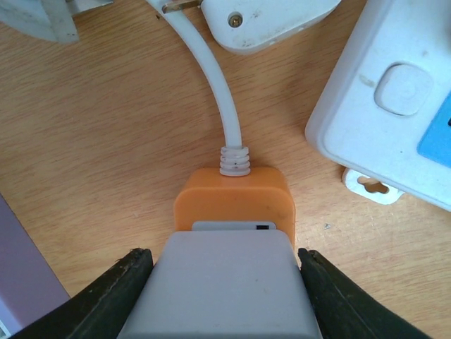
If the picture were rotated 270 degrees clockwise, would the white plug block near <263, 22> appear above or below the purple power strip near <32, 291>? Answer: Above
In the camera's view, which way would the purple power strip near <32, 291> need to slide to line up with the white plug block near <263, 22>: right or left? Answer: Right
